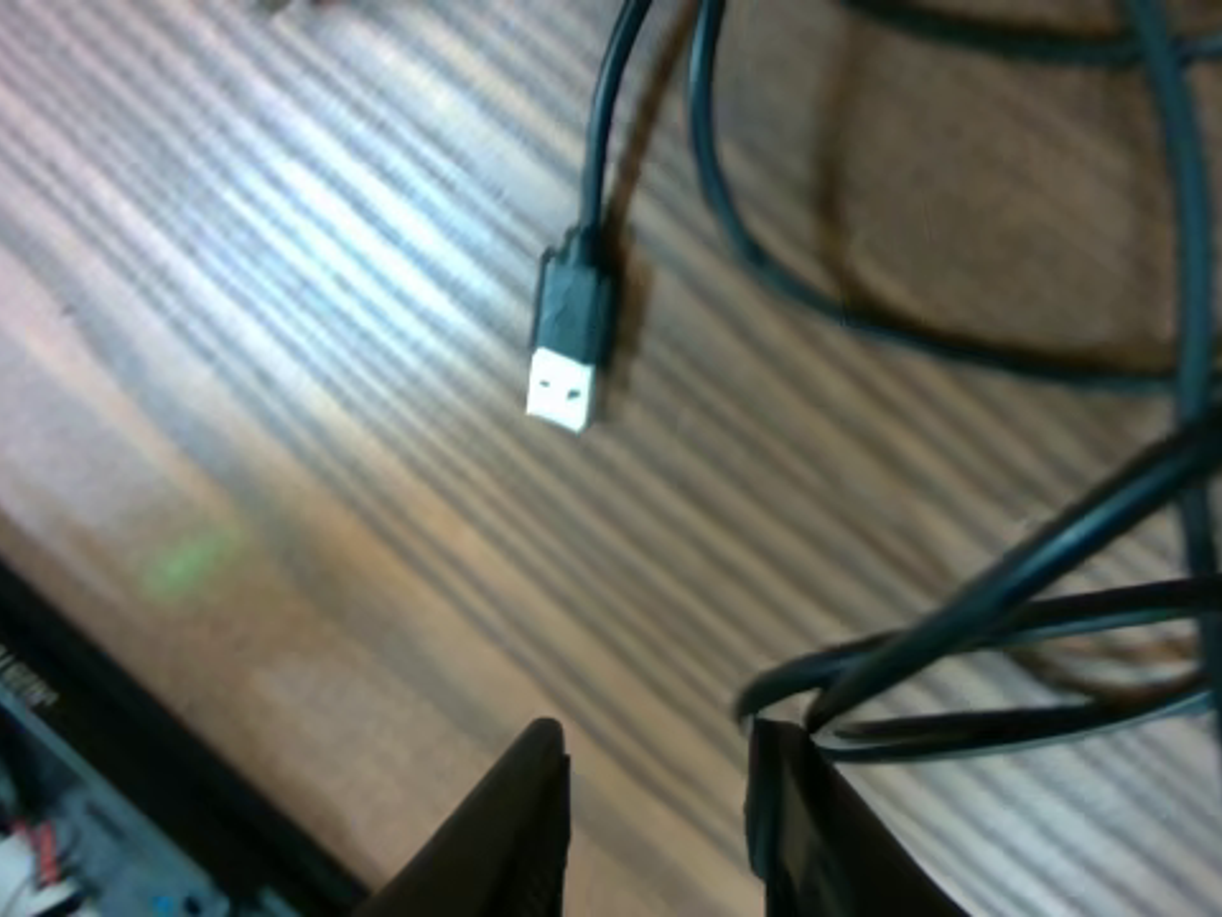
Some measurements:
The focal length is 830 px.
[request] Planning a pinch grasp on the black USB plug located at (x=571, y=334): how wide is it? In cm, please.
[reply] 1.4
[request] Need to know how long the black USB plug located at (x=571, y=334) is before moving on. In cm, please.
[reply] 3.4
